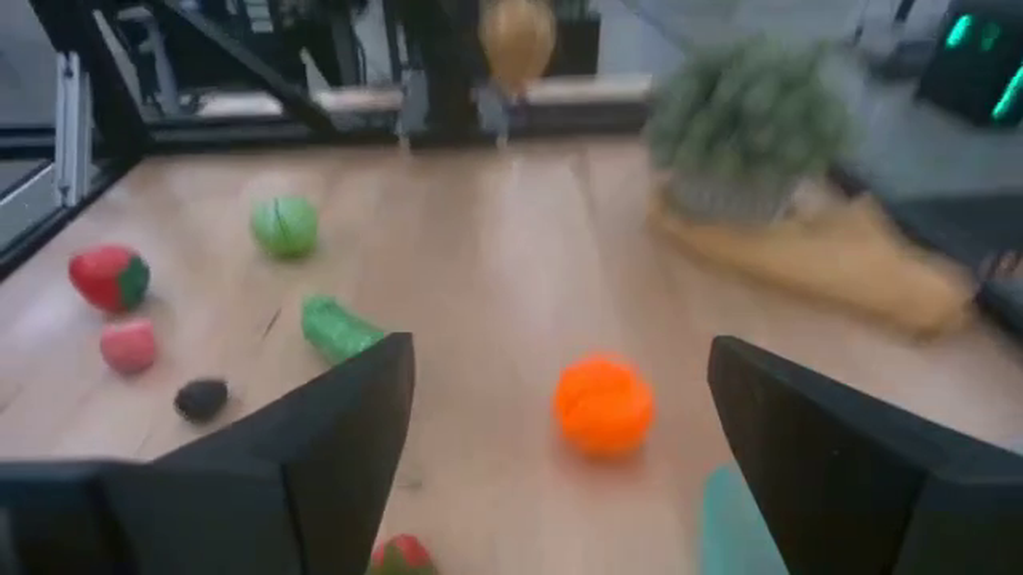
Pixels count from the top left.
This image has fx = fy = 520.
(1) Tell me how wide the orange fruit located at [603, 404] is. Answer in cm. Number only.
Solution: 5.0
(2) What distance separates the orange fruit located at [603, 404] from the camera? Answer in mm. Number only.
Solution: 258
